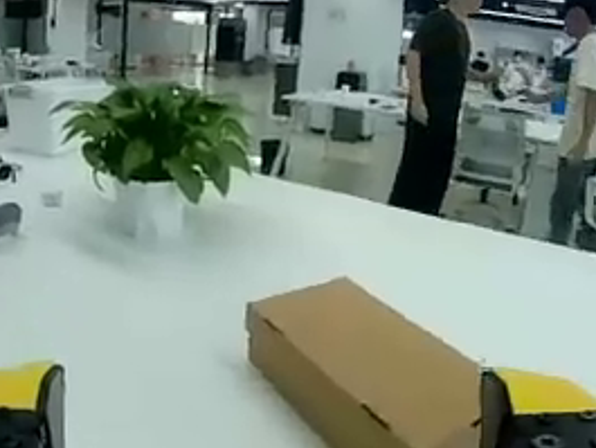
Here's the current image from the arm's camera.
[INFO] far object the spot at pixel column 446, row 41 vs the spot at pixel column 493, row 118: The spot at pixel column 493, row 118
[INFO] depth reading for the spot at pixel column 453, row 95: 254 cm
[INFO] greater camera distance (the spot at pixel column 441, row 28, the spot at pixel column 315, row 73): The spot at pixel column 315, row 73
[INFO] nearest to cam (the spot at pixel column 309, row 57|the spot at pixel column 221, row 386): The spot at pixel column 221, row 386
[INFO] the spot at pixel column 446, row 41 → the spot at pixel column 221, row 386 length: 242 cm
[INFO] point-to-point distance the spot at pixel column 453, row 95–the spot at pixel column 493, row 118: 68 cm
[INFO] Euclidean distance the spot at pixel column 309, row 57 to the spot at pixel column 315, row 73: 22 cm
